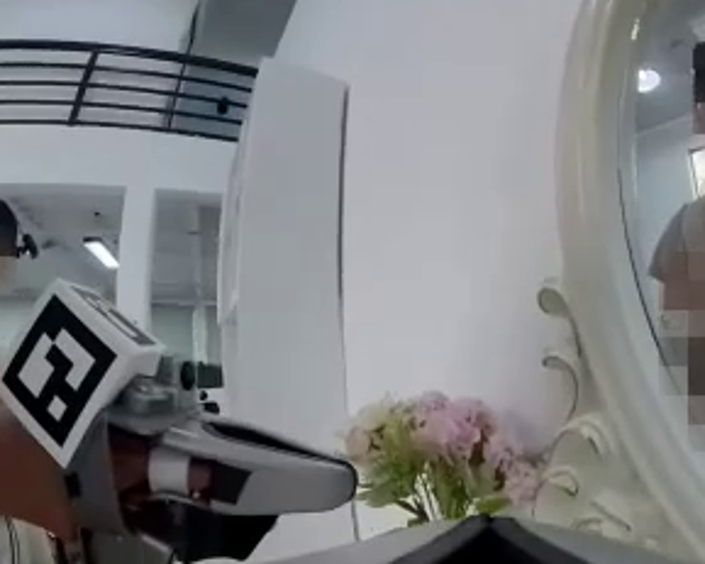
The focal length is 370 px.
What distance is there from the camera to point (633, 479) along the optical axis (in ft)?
0.624

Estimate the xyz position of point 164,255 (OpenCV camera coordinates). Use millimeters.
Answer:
(-1728, -272, 3544)

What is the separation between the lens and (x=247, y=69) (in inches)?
142.88

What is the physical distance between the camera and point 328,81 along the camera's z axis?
3.415 ft

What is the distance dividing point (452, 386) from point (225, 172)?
3.288 m

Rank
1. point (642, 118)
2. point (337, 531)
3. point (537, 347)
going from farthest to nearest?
point (337, 531), point (537, 347), point (642, 118)

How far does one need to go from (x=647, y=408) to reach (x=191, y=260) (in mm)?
3844

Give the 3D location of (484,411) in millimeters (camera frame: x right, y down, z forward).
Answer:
(135, 138, 360)

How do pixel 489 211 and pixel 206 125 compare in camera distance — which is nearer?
pixel 489 211

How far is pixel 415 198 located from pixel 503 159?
208 mm

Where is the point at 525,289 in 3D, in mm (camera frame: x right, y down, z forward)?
(169, 4, 342)

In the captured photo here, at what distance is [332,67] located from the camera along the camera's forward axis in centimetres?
122.1

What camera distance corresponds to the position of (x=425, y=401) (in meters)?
0.390

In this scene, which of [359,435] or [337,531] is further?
[337,531]

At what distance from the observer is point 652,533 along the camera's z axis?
16.7 centimetres

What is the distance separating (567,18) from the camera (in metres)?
0.310

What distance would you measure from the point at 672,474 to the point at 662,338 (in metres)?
0.101

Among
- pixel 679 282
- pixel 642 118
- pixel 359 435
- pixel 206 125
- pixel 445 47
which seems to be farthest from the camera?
pixel 206 125

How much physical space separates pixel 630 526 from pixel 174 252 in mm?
3891

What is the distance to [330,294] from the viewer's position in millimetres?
925

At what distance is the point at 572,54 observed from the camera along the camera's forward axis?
274 mm

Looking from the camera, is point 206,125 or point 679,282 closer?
point 679,282

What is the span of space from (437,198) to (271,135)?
59.4 centimetres
